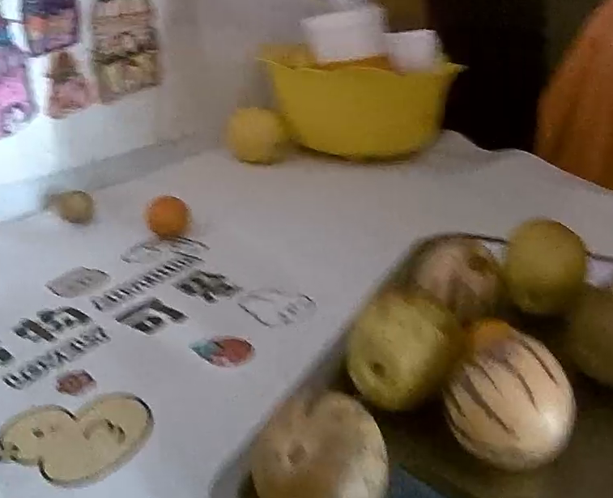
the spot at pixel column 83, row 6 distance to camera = 18.3 in.
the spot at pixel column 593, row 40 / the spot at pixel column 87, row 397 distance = 31.0 in.
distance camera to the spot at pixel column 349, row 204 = 19.9 in.
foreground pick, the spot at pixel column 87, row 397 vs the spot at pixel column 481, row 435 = The spot at pixel column 481, row 435.
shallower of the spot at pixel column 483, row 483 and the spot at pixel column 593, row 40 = The spot at pixel column 483, row 483.
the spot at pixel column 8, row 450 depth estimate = 9.1 in.
